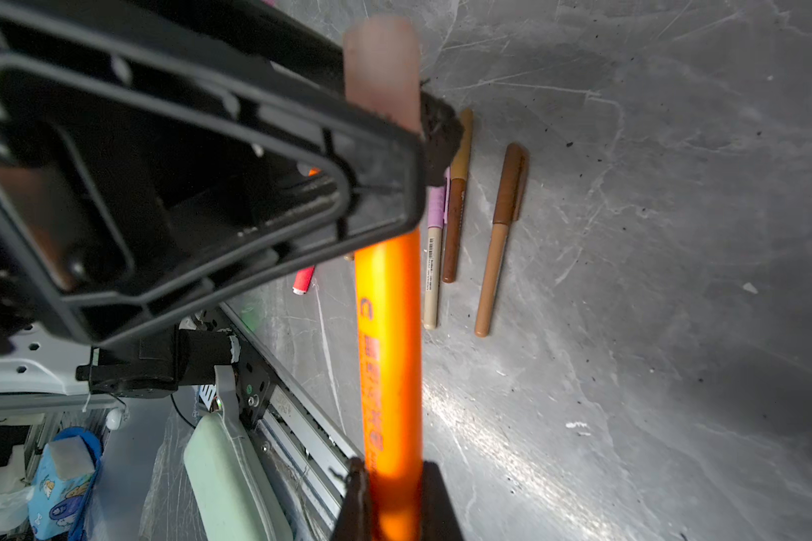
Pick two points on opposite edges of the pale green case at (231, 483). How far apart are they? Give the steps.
Real span: about 7.9 cm
Edge pixels: (194, 495), (264, 473)
Span in the image = sqrt((264 - 194)^2 + (495 - 473)^2) = 73 px
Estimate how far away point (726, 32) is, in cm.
19.7
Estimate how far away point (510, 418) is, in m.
0.24
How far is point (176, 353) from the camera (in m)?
0.38
